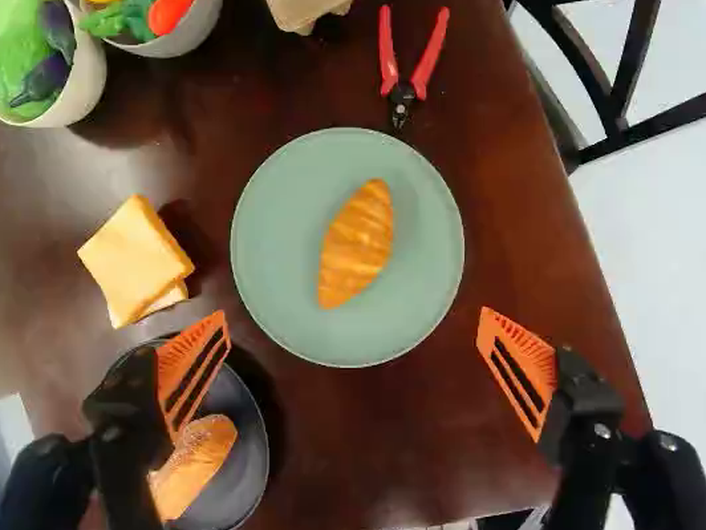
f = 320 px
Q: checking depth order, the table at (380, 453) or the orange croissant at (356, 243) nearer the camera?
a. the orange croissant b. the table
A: a.
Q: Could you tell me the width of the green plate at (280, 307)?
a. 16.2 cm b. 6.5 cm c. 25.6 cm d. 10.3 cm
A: c.
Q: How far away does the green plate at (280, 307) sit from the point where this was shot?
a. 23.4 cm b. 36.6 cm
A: b.
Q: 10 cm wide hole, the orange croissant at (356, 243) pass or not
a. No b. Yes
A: b.
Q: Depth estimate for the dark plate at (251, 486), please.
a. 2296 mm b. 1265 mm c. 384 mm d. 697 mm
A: c.
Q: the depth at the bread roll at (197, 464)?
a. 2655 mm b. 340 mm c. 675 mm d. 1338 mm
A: b.
